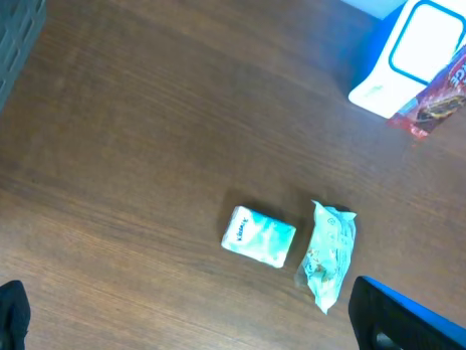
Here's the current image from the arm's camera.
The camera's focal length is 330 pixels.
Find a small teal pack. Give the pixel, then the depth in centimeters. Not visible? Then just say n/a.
(x=260, y=236), 38 centimeters

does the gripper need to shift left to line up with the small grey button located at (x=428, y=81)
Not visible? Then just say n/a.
n/a

